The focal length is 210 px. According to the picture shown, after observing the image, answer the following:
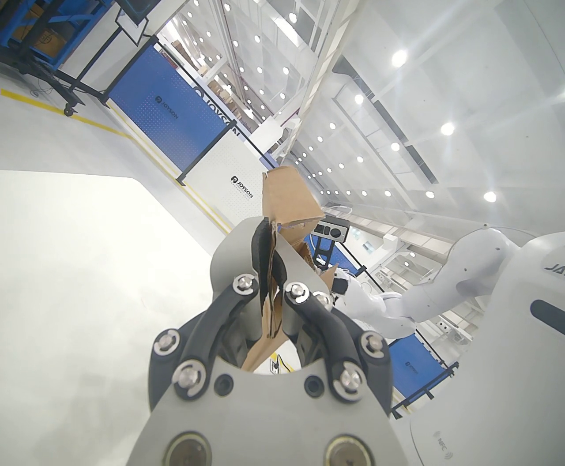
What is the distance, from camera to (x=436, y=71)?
2.857 meters

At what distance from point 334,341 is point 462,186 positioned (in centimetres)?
567.7

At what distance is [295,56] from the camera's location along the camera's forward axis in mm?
4399

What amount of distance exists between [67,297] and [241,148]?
9.793 ft

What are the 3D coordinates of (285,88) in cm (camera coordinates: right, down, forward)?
(42.5, -415.4, 577.7)

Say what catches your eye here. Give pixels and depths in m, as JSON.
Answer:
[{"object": "card", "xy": [289, 201], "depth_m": 0.125}]

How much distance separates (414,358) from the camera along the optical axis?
3272 mm

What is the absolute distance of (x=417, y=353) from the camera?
3254 millimetres

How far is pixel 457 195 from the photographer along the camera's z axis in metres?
4.346

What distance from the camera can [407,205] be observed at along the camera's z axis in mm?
5903

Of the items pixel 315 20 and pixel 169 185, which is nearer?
pixel 169 185

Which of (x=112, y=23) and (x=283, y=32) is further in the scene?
(x=283, y=32)

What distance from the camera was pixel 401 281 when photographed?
5.548 metres

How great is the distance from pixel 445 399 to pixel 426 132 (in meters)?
4.890

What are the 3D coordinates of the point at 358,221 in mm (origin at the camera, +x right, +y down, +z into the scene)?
(2834, -471, 6729)

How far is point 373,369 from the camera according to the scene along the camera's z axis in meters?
0.064

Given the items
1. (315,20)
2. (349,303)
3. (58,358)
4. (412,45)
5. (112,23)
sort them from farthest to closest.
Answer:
(315,20), (412,45), (112,23), (349,303), (58,358)

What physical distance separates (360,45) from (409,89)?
1.119m
